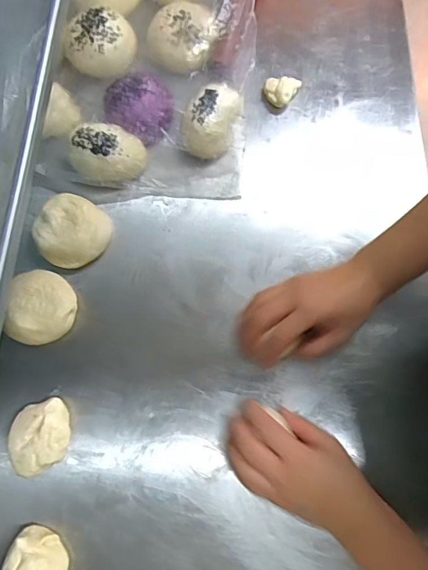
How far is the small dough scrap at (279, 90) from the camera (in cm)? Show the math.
Opposite edges: (262, 87), (301, 87)
Physical span ≈ 4.5 cm
Apparent span = 301 − 262 = 39 px
Focal length ≈ 440 px
Distance = focal length × physical span / apparent span = 440 × 4.5 / 39 = 50.8 cm
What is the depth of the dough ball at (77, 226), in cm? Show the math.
Opposite edges: (40, 210), (102, 253)
Physical span ≈ 8.6 cm
Apparent span = √((102 − 40)² + (253 − 210)²) = 75 px
Distance = focal length × physical span / apparent span = 440 × 8.6 / 75 = 50.5 cm
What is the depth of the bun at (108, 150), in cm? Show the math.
Opposite edges: (68, 154), (148, 154)
Physical span ≈ 9.0 cm
Apparent span = 148 − 68 = 80 px
Distance = focal length × physical span / apparent span = 440 × 9.0 / 80 = 49.5 cm
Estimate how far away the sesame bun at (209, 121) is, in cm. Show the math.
Opposite edges: (211, 83), (211, 160)
Physical span ≈ 8.6 cm
Apparent span = 160 − 83 = 77 px
Distance = focal length × physical span / apparent span = 440 × 8.6 / 77 = 49.1 cm
